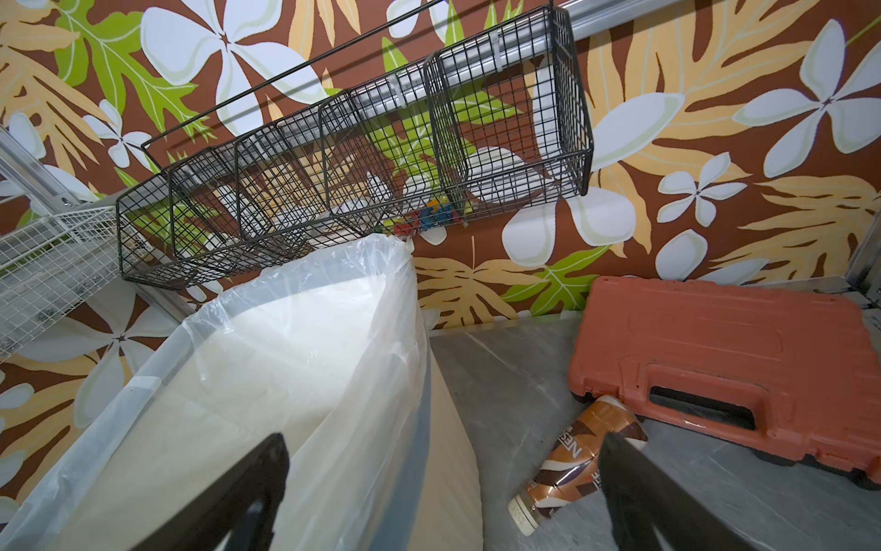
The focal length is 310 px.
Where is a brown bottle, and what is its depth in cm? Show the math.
Pixel: (567, 479)
Edges: (515, 523), (630, 412)
Size in the image = √((630 − 515)² + (523 − 412)²) = 160 px
Actual size ≈ 16.3 cm
Distance from the camera = focal length × actual size / size in the image = 310 × 16.3 / 160 = 31.6 cm
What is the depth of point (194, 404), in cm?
28.0
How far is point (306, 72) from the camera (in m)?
0.377
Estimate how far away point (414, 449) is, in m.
0.157
